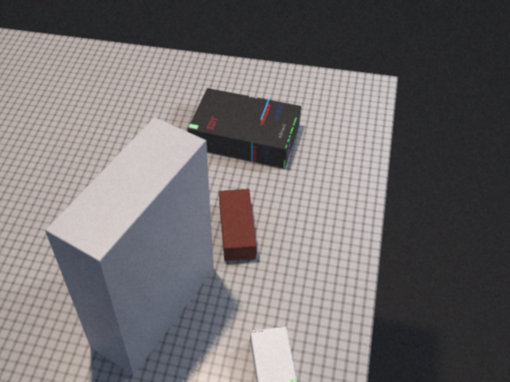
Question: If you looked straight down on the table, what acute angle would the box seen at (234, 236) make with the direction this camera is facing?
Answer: Approx. 7 deg.

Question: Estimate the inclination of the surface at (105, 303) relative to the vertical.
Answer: Approx. 0 deg.

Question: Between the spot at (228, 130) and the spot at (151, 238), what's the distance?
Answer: Approx. 334 millimeters.

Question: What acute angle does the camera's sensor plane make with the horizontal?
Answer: Approx. 39 deg.

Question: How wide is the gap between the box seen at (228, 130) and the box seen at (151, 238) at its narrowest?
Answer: Approx. 172 millimeters.

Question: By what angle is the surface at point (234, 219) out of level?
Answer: Approx. 0 deg.

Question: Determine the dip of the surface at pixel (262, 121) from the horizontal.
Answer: Approx. 0 deg.

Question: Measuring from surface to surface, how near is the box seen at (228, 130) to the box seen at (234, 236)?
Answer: Approx. 71 millimeters.

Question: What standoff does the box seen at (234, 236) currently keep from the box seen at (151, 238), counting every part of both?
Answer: Approx. 17 millimeters.

